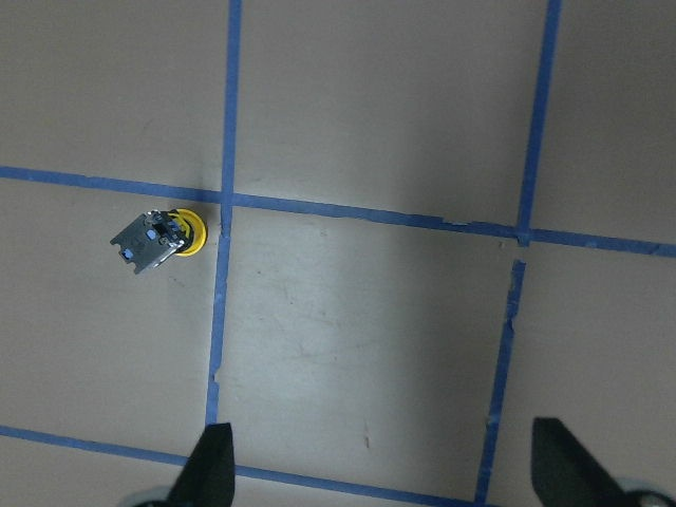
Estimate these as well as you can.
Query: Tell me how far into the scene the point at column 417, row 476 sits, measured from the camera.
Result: Around 0.427 metres.
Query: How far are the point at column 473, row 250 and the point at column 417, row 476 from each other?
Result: Around 0.204 metres.
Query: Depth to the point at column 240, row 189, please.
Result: Around 0.401 metres.
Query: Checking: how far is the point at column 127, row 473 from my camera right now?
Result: Around 0.448 metres.
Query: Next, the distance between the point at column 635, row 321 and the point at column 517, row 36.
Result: Around 0.243 metres.
